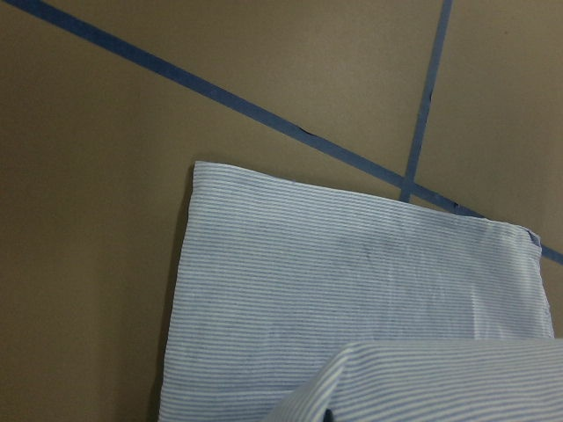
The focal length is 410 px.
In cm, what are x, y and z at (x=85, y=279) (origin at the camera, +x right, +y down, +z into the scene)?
(-10.9, 3.7, 22.8)

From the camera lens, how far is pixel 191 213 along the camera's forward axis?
0.25 meters

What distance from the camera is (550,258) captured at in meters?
0.38

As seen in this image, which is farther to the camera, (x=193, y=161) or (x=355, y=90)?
(x=355, y=90)

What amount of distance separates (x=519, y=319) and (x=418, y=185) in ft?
0.47

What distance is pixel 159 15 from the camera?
25.5 centimetres

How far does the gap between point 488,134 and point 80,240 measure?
0.33m

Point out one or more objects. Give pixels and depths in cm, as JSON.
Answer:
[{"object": "shirt", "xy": [352, 290], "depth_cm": 28.7}]

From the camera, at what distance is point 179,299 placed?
0.785 feet

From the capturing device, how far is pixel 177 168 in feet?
0.83

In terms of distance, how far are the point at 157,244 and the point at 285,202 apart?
0.279 ft

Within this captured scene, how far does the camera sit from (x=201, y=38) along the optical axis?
26.5cm

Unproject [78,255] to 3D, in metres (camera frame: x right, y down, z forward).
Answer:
(-0.113, 0.023, 0.227)

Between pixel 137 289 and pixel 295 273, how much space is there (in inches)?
3.87

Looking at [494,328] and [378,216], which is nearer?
[378,216]

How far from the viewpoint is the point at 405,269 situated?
0.31 m

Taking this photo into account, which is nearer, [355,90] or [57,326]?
[57,326]

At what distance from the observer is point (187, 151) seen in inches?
10.09
